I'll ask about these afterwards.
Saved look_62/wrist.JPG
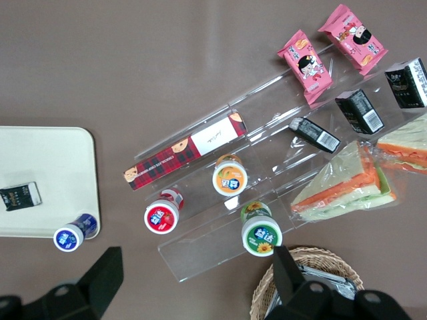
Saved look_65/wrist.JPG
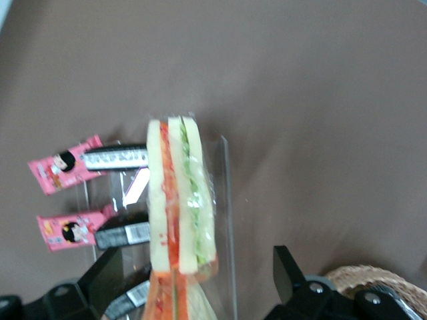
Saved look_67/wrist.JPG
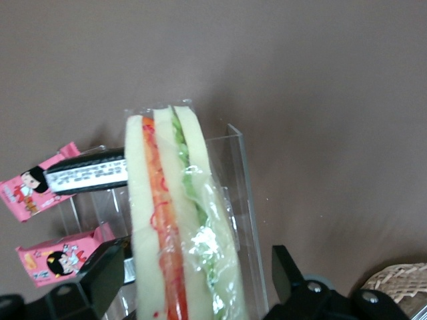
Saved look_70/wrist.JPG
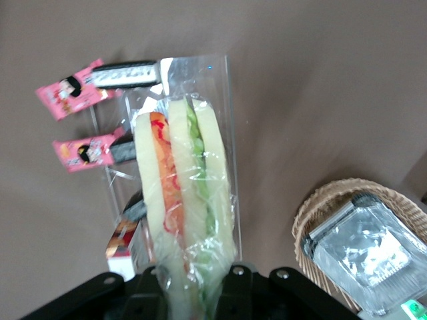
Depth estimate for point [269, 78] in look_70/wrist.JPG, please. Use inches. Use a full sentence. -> As far as I can tell, point [269, 78] in look_70/wrist.JPG is 17.0 inches from the camera.
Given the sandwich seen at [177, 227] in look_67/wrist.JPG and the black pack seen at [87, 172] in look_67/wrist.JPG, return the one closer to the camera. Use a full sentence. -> Of the sandwich seen at [177, 227] in look_67/wrist.JPG and the black pack seen at [87, 172] in look_67/wrist.JPG, the lower depth value goes to the sandwich.
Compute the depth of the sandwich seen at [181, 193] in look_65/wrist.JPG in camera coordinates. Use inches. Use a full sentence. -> From the lens, the sandwich seen at [181, 193] in look_65/wrist.JPG is about 8.4 inches away.
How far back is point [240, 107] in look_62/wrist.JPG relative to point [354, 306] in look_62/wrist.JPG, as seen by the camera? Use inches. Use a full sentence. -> Seen from the camera, point [240, 107] in look_62/wrist.JPG lies further off than point [354, 306] in look_62/wrist.JPG by about 18.0 inches.
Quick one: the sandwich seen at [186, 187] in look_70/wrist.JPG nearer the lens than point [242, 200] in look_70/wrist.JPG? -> Yes
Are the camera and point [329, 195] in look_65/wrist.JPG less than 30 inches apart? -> Yes
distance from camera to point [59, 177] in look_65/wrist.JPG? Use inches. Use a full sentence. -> From the lens, point [59, 177] in look_65/wrist.JPG is about 14.5 inches away.
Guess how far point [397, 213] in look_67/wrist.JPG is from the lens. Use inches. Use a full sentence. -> The camera sees point [397, 213] in look_67/wrist.JPG at a depth of 14.0 inches.
